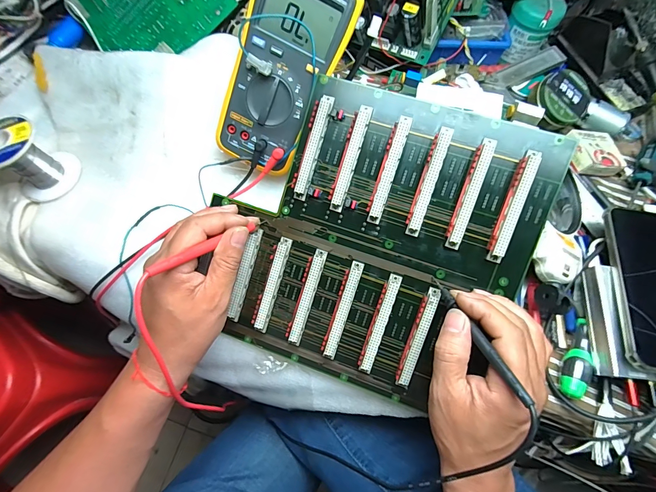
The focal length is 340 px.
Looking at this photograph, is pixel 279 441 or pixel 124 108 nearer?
pixel 124 108

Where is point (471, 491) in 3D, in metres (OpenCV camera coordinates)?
(0.104, 0.178, 0.246)

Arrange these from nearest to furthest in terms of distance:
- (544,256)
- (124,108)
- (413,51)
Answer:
(544,256) < (124,108) < (413,51)

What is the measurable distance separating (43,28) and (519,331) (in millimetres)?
651

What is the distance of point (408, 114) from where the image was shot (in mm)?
293

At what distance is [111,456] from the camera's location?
0.839 feet

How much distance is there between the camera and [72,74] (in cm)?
37.9

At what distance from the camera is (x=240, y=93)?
318 mm

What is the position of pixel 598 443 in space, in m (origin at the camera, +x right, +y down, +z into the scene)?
(0.253, 0.184, 0.316)

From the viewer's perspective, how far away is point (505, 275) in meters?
0.289

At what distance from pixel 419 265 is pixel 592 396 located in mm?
222

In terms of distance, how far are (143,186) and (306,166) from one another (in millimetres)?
184

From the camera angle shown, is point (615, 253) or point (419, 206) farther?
point (615, 253)

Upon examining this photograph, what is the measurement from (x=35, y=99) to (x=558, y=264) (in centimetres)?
60.0

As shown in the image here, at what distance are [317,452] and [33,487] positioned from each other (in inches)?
9.93

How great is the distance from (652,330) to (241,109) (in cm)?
44.3

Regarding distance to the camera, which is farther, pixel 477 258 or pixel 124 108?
pixel 124 108

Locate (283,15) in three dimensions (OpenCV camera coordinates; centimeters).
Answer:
(-3.8, -19.9, 29.2)

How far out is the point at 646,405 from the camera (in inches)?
12.13

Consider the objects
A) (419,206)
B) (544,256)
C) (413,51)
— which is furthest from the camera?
(413,51)

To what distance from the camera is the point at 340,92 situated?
0.304 m

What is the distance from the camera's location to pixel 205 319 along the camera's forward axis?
26.5 centimetres

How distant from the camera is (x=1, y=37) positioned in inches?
16.84
